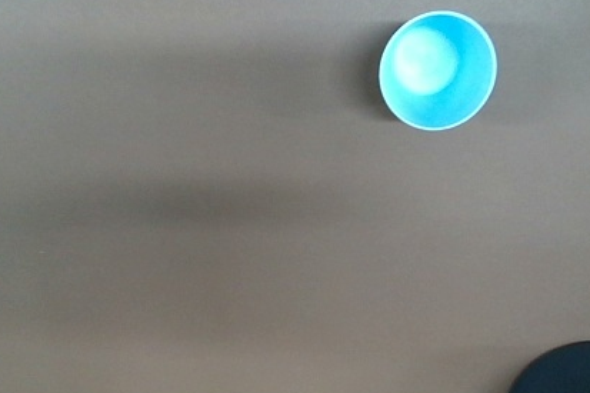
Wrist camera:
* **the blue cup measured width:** 84 mm
